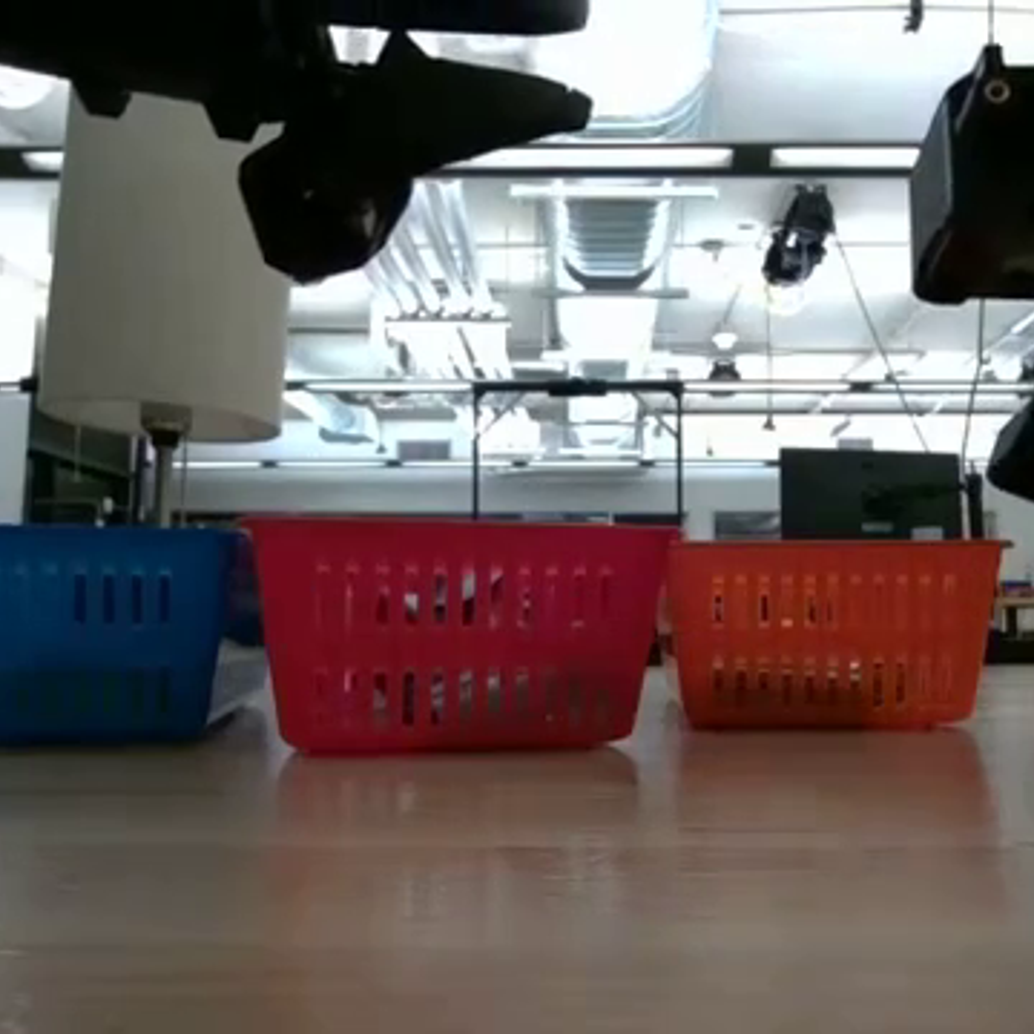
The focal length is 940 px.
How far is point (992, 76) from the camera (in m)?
0.19
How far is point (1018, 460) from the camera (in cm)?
26.6
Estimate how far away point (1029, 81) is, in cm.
17.8
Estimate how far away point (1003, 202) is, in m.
0.19
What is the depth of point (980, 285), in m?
0.23
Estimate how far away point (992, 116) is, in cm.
18.8
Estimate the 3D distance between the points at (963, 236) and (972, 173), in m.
0.02
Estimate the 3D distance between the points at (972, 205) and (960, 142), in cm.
1.6
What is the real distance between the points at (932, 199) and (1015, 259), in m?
0.03
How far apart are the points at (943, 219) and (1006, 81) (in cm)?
2.8
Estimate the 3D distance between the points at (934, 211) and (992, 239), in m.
0.01
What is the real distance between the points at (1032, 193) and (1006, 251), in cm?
2.5
